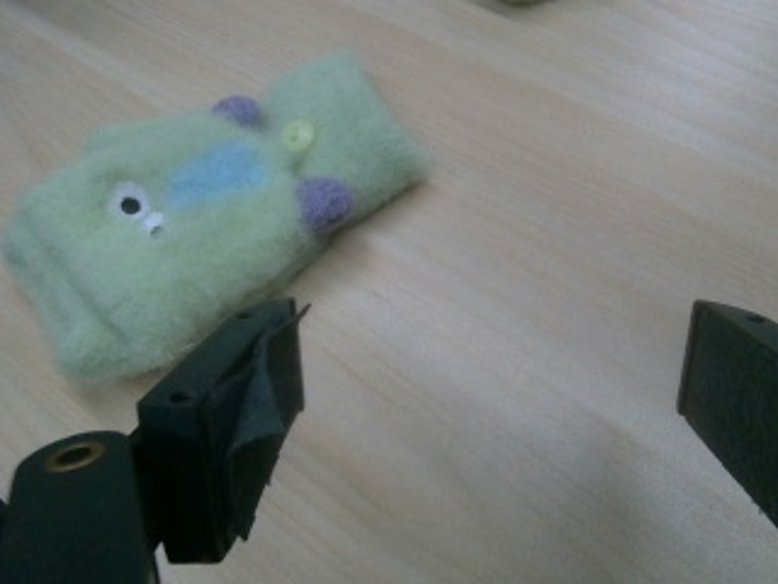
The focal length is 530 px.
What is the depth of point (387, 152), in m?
0.160
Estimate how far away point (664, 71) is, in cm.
18.2
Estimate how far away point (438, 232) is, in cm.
15.5
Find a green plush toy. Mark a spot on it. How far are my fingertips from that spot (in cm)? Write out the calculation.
Where the fingertips would meet: pixel (483, 322), depth ≈ 11.2 cm
Green plush toy: pixel (171, 227), depth ≈ 13.2 cm
Ahead = object depth - fingertip depth = 13.2 - 11.2 = 2.0 cm
Right of the fingertips ≈ -7.7 cm
Down from the fingertips ≈ -2.3 cm
Total distance = √(ahead² + right² + down²) = √(2.0² + (-7.7)² + (-2.3)²) = 8.3 cm
